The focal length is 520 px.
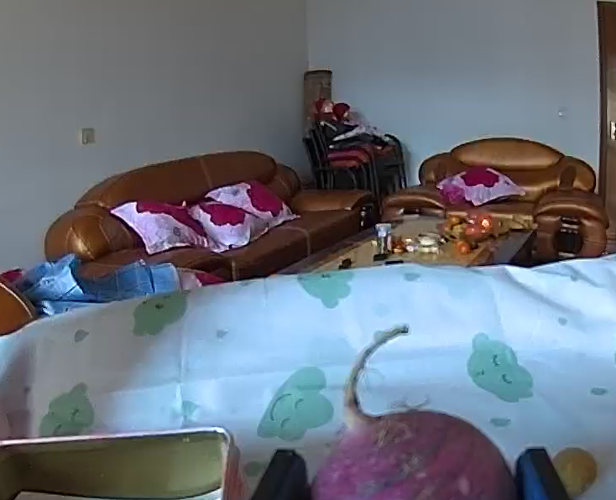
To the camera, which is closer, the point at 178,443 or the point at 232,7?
the point at 178,443

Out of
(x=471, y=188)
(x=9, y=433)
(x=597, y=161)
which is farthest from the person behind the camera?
(x=597, y=161)

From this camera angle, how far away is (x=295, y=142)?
4480mm

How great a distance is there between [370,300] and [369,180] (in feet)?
12.17

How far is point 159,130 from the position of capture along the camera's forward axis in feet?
10.48

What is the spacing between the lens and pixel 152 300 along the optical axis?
1.316ft

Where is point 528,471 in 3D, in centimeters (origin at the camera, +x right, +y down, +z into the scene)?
(4.6, 4.6, 9.4)

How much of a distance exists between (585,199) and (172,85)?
113.20 inches

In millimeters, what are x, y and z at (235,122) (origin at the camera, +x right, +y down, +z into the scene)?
(-572, -975, 3812)

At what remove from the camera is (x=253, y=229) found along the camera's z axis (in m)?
2.81

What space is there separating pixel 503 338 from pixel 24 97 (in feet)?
9.01

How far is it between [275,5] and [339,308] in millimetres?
4402

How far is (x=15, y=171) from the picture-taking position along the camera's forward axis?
7.632 feet

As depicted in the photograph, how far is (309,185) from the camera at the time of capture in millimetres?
4363

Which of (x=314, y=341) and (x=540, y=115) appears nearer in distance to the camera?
(x=314, y=341)

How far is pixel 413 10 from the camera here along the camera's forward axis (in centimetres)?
413.0

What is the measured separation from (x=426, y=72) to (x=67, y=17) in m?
2.92

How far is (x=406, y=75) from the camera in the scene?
427.3 cm

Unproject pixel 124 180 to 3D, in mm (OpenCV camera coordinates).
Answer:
(-1032, -407, 2736)

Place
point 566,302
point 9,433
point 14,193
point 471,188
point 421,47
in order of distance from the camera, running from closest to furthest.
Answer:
point 9,433 < point 566,302 < point 14,193 < point 471,188 < point 421,47

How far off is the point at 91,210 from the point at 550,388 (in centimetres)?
253.3

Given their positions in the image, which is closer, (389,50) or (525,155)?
(525,155)

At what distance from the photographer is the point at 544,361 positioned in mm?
346
